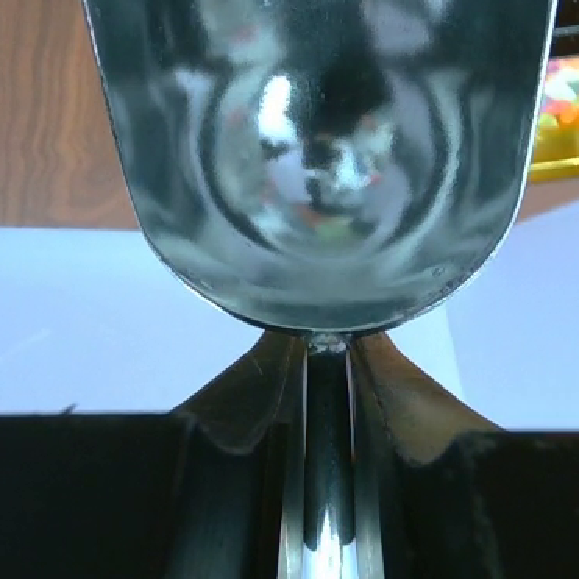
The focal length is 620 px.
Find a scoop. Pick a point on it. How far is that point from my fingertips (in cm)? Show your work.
Where the fingertips would meet: at (328, 296), depth ≈ 14.9 cm
Scoop: at (319, 13), depth ≈ 8.7 cm
Forward = object depth − fingertip depth = 8.7 − 14.9 = -6.2 cm
Right of the fingertips ≈ -0.1 cm
Down from the fingertips ≈ -4.7 cm
Straight-line distance = √(forward² + right² + down²) = √((-6.2)² + (-0.1)² + (-4.7)²) = 7.8 cm
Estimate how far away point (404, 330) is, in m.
0.80
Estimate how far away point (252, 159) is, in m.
0.10
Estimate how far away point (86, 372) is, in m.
0.56
